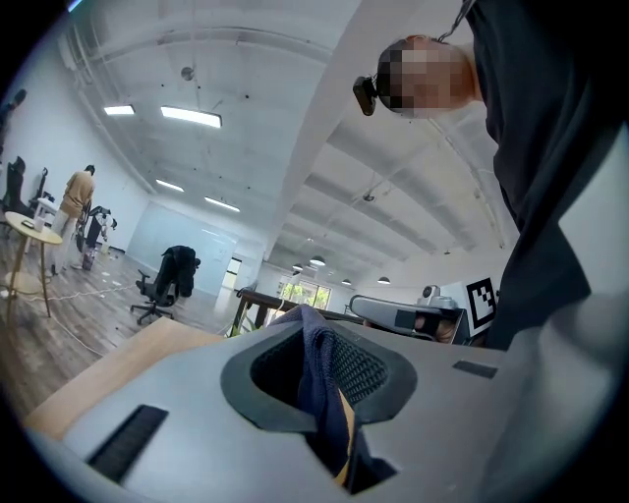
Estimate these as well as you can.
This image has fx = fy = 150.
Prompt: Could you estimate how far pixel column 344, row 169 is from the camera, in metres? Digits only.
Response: 2.895

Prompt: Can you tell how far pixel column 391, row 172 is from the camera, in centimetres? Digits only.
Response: 239.2

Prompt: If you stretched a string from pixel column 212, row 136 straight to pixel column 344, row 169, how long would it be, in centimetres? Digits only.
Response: 307.0

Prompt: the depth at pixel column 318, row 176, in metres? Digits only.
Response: 3.307

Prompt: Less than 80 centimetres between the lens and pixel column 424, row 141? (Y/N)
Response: N

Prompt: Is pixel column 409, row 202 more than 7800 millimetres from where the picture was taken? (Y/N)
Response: N

